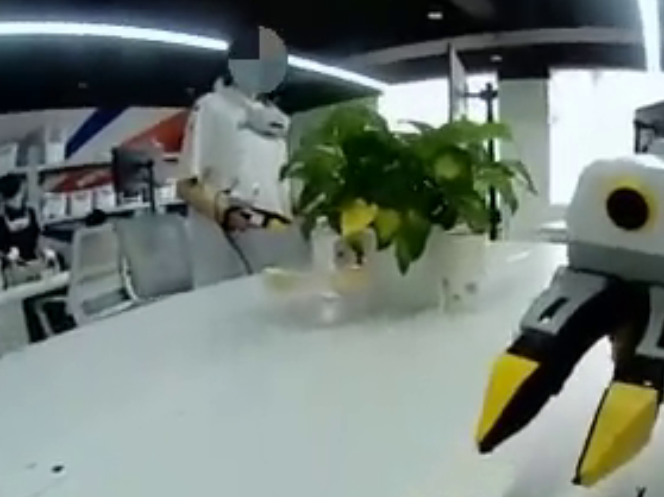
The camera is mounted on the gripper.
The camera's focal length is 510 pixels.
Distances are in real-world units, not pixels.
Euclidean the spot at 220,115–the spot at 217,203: 0.32 metres
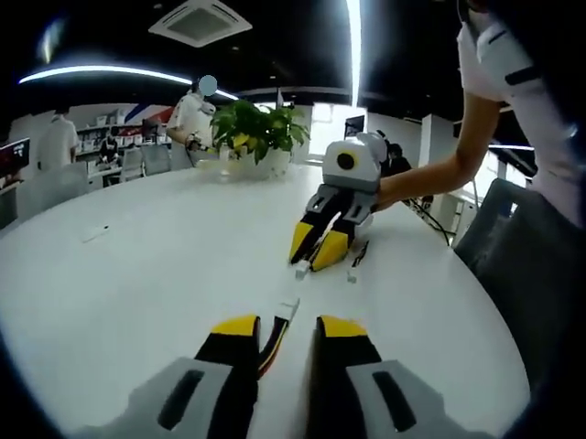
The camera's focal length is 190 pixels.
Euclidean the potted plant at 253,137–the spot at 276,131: 0.09 metres
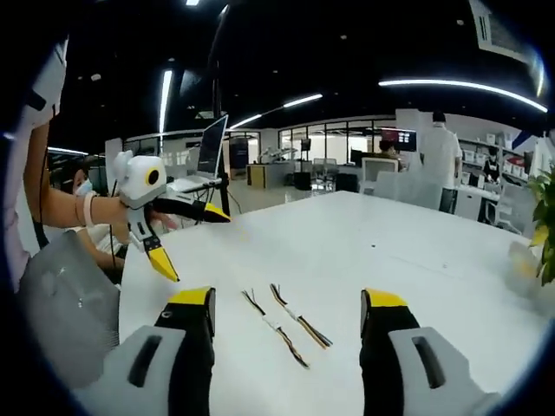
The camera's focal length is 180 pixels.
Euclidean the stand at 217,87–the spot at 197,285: 0.83 metres
